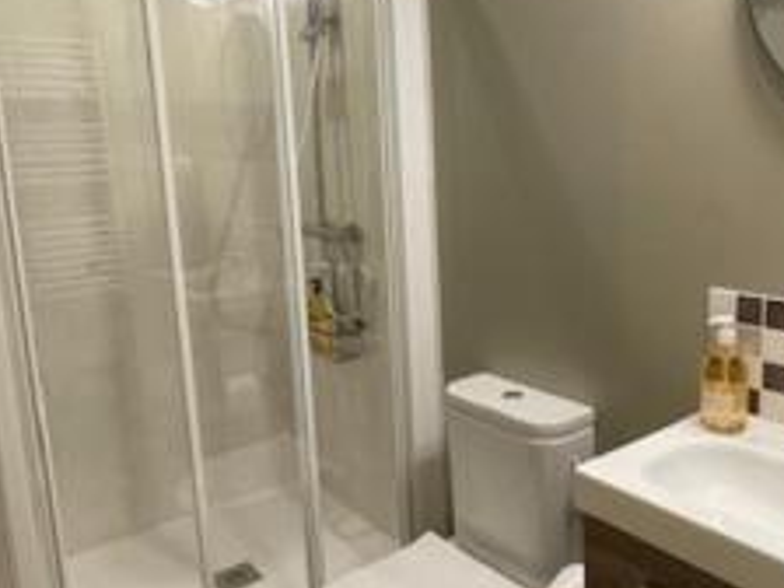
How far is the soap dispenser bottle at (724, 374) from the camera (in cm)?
124.7
